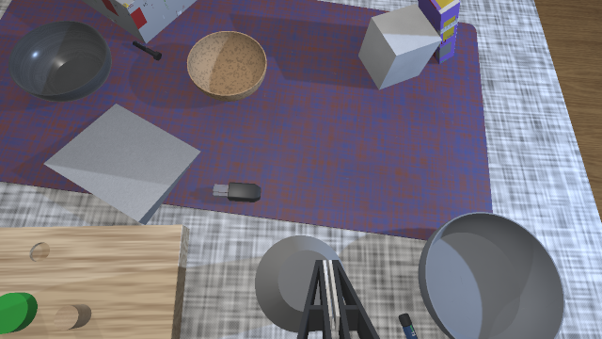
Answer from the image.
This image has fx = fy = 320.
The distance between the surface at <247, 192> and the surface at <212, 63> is 16.8 cm.
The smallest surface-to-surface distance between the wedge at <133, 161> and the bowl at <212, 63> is 5.6 cm.
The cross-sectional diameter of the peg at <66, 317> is 1.7 cm.
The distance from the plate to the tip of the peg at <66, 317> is 1.9 cm.
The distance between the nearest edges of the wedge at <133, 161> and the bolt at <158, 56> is 6.8 cm.
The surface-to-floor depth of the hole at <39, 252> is 0.3 cm.
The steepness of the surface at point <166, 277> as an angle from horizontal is 0 deg.
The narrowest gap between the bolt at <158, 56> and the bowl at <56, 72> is 3.0 cm.
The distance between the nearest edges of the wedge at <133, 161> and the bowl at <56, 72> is 2.1 cm.
